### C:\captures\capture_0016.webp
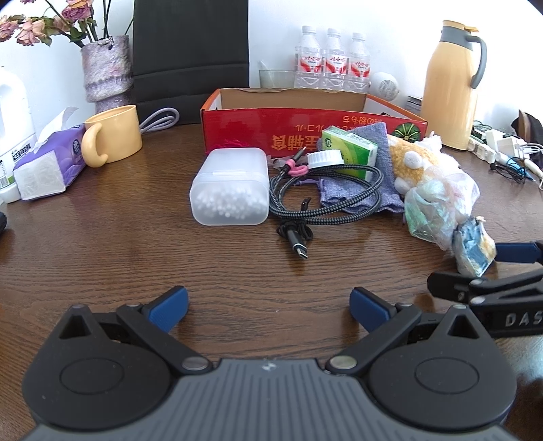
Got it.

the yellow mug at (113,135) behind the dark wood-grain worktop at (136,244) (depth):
0.13 m.
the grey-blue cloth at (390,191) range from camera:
0.25 m.
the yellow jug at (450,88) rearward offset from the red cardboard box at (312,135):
0.07 m.
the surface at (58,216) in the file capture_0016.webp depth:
0.23 m.
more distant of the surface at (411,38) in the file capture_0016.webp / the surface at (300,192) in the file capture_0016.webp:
The surface at (411,38) in the file capture_0016.webp.
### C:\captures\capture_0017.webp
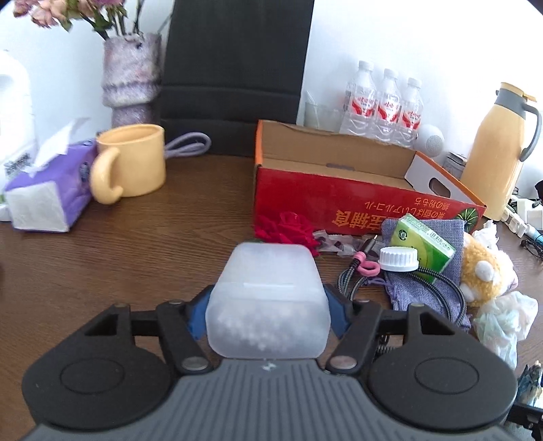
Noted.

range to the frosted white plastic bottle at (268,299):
0.11 m.
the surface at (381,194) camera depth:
0.25 m.
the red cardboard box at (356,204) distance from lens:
0.26 m.
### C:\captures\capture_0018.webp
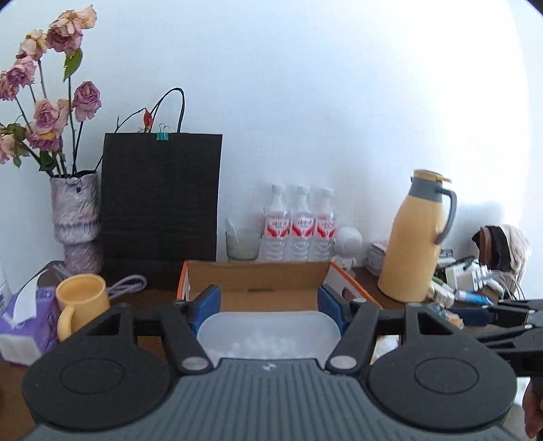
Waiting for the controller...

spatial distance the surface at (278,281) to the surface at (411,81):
0.72 m.
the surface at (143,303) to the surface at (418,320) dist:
0.49 m.
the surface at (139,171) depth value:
0.44 m.
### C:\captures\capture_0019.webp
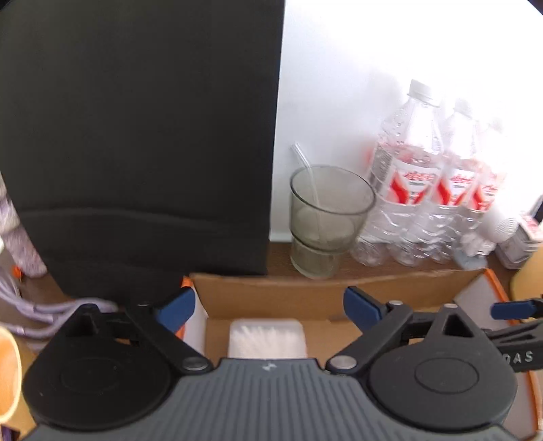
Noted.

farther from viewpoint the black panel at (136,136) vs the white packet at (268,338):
The white packet.
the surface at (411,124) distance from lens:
0.19 m.
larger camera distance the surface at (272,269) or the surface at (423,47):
The surface at (272,269).
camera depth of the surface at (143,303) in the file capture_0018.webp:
0.44 m.
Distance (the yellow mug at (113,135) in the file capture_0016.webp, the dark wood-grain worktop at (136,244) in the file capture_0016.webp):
0.24 m.
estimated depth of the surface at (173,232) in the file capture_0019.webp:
0.17 m.
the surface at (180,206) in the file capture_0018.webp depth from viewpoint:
0.47 m.
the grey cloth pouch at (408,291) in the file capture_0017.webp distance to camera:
0.21 m.
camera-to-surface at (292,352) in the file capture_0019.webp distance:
0.18 m.
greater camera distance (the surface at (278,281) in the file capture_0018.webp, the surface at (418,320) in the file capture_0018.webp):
The surface at (278,281) in the file capture_0018.webp.
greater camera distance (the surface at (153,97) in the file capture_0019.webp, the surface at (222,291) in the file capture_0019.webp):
The surface at (222,291) in the file capture_0019.webp.
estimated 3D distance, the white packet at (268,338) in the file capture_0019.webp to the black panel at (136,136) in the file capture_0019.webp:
0.17 m.
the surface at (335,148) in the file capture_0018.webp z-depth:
0.62 m.
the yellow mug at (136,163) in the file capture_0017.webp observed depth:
0.28 m.
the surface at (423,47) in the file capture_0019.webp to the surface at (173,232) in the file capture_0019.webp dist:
0.28 m.
